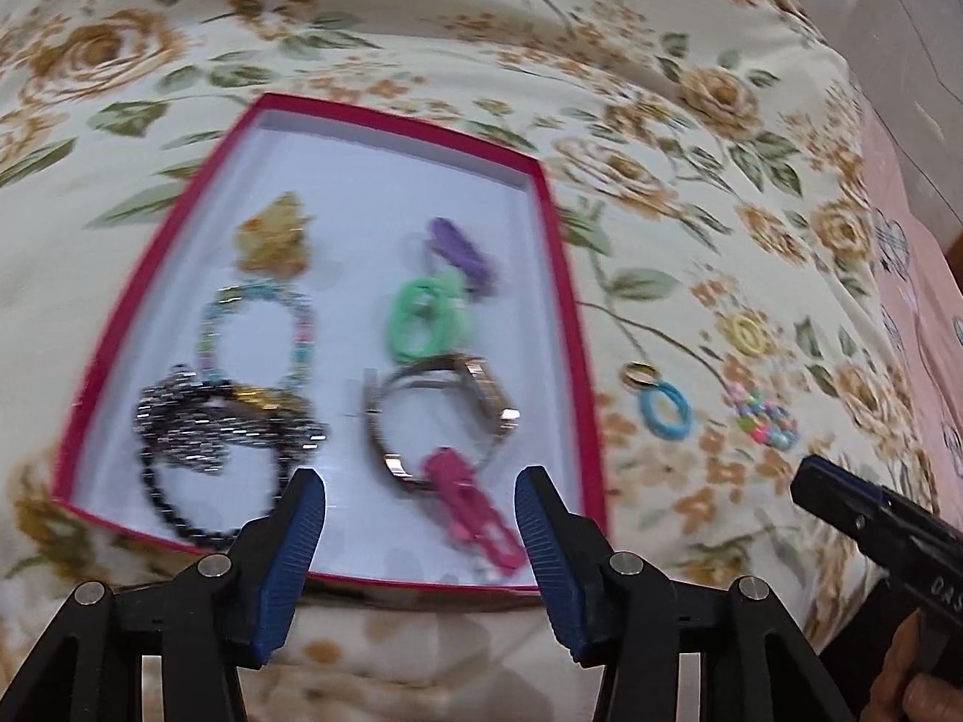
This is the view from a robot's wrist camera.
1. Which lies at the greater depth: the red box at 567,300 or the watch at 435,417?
The red box.
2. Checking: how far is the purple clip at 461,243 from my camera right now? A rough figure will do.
Roughly 10 inches.
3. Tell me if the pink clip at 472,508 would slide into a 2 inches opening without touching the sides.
Yes.
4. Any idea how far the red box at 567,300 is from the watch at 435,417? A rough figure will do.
Roughly 4 inches.
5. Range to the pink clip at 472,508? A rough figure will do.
Roughly 7 inches.
